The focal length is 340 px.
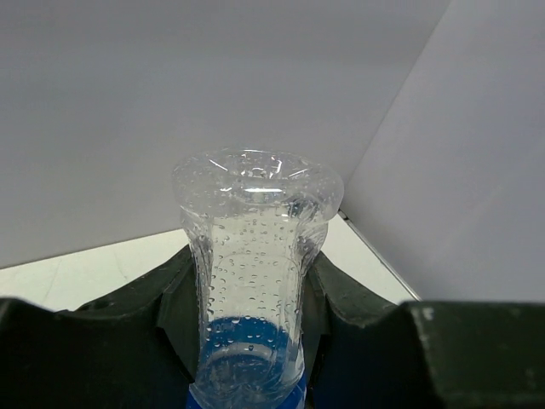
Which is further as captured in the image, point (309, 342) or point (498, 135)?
point (498, 135)

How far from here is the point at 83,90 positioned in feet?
1.137

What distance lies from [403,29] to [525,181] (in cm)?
30.1

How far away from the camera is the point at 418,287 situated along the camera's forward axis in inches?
26.47

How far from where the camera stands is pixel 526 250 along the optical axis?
50.8 centimetres

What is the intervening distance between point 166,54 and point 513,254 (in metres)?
0.579

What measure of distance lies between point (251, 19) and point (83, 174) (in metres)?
0.277

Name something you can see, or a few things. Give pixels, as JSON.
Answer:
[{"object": "clear blue-labelled plastic bottle", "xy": [251, 282]}]

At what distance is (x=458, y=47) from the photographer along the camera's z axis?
1.768ft

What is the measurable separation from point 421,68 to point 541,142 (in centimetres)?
22.8

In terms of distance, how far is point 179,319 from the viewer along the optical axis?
0.310 feet

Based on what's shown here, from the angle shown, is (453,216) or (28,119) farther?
(453,216)

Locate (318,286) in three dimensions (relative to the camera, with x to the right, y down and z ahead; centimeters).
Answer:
(1.4, 2.1, 9.0)

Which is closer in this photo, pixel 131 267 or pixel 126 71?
pixel 126 71

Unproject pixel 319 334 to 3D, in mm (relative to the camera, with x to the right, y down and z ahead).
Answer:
(13, 30, 80)

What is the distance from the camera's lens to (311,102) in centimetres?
53.7

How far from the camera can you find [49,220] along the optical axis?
1.415ft

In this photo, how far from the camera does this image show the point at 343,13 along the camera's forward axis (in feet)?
1.482
